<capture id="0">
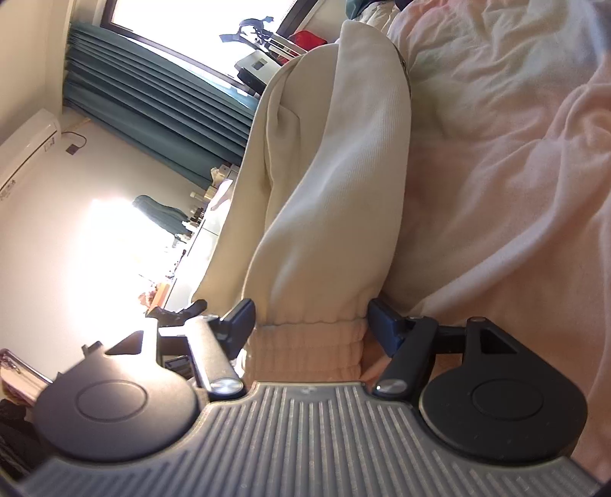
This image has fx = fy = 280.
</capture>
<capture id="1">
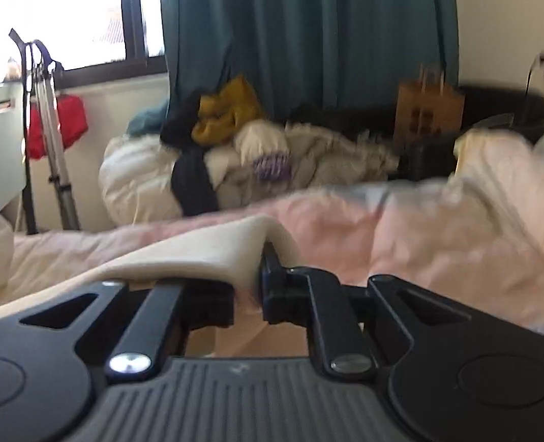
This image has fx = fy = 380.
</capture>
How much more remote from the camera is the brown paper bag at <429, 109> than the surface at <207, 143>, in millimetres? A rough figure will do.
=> 254
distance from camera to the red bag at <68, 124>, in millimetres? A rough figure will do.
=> 1344
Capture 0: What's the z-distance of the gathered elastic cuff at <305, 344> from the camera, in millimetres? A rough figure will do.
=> 134
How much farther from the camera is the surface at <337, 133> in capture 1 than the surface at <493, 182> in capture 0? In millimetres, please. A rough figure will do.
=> 1230
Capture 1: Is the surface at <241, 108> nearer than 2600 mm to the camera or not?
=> yes
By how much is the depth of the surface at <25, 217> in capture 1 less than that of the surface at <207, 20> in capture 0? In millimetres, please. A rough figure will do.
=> 226
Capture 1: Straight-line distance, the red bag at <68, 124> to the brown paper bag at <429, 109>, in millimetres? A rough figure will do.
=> 1491
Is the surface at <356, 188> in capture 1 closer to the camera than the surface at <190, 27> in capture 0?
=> yes
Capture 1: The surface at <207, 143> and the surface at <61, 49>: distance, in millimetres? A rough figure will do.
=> 1000
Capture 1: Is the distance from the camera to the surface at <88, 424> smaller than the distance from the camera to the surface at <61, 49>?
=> yes
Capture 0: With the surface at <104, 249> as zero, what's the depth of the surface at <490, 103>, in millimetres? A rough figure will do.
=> -1293
